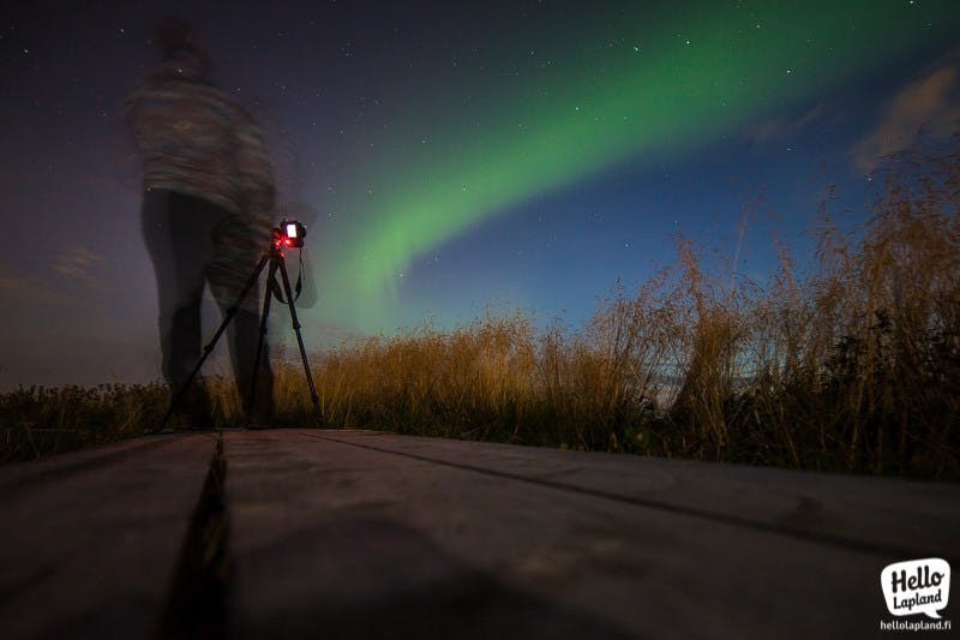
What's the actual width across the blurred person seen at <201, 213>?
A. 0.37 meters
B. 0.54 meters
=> B
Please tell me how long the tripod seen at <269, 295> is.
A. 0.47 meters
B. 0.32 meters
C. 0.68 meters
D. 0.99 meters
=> D
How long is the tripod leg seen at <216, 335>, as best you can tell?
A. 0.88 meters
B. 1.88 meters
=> A
